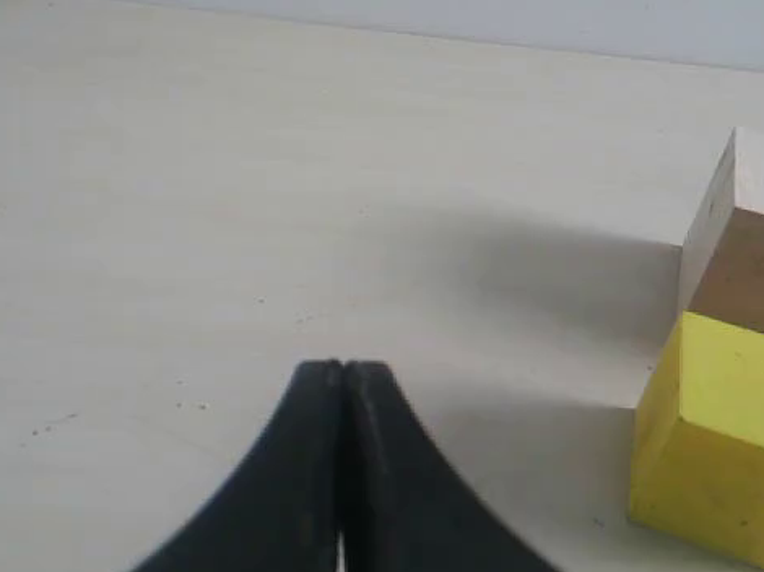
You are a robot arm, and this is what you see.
1. gripper to the small cube located at (746, 437) move?? left right up down fwd back
Travel 132mm right, 93mm down and 122mm forward.
